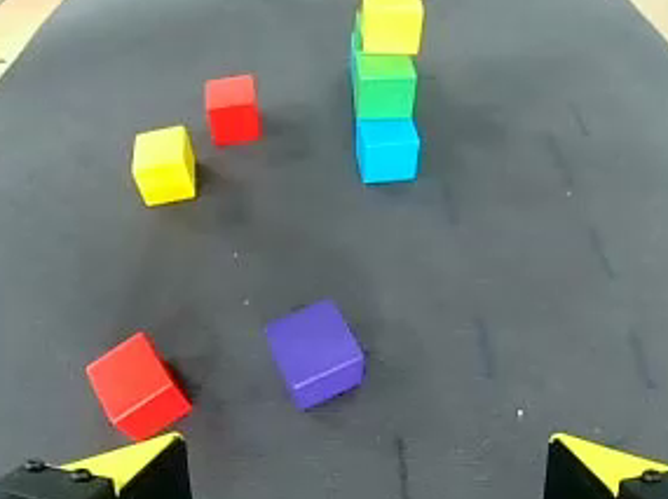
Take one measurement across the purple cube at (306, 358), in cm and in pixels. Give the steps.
Physical size ≈ 3.0 cm
Edge pixels: (281, 369), (352, 338)
Size in pixels = √((352 - 281)² + (369 - 338)²) = 77 px
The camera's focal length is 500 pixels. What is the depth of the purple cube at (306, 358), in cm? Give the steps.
Depth = focal length × physical size / size in pixels = 500 × 3.0 / 77 = 19.5 cm
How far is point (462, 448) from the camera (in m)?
0.199
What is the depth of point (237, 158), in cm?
28.5
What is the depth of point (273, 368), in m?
0.213
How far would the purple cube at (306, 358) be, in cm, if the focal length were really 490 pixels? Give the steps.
Depth = focal length × physical size / size in pixels = 490 × 3.0 / 77 = 19.1 cm
